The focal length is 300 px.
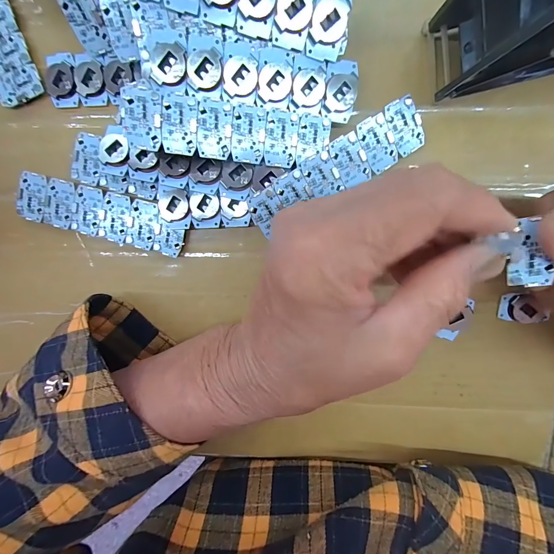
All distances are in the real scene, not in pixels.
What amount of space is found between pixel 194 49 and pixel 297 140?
68 mm

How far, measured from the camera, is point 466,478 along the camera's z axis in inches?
6.89

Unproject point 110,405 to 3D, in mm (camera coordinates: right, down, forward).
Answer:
(-77, 59, 138)

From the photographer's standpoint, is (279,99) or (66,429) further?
(279,99)

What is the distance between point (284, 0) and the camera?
0.145m

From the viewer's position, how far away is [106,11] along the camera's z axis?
0.159m

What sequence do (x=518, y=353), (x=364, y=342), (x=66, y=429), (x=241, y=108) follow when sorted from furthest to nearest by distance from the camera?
(x=518, y=353)
(x=241, y=108)
(x=66, y=429)
(x=364, y=342)

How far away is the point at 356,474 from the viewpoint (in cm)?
19.7

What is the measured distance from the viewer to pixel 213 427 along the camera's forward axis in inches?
5.31

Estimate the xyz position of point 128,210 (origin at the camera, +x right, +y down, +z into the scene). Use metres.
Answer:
(-0.093, -0.042, 0.189)

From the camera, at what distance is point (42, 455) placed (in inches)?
5.76

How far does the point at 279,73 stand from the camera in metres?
0.158

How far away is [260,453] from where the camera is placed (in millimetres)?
218

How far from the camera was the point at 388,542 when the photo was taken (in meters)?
0.160

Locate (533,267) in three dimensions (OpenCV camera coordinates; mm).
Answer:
(109, -4, 127)

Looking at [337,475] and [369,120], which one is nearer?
[369,120]

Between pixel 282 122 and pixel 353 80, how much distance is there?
44 millimetres

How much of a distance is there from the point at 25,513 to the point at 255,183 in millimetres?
202

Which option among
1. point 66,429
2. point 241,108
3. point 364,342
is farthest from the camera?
point 241,108

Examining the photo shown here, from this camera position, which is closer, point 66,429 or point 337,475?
point 66,429

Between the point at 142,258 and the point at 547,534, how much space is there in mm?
287

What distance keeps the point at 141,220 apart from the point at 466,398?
0.241 m

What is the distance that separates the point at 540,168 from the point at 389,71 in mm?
106
